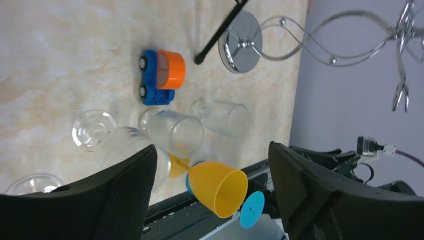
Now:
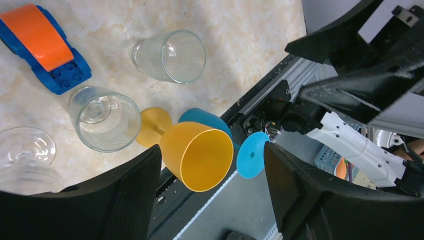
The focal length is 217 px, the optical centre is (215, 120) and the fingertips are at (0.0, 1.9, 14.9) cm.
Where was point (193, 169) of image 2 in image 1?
[221, 199]
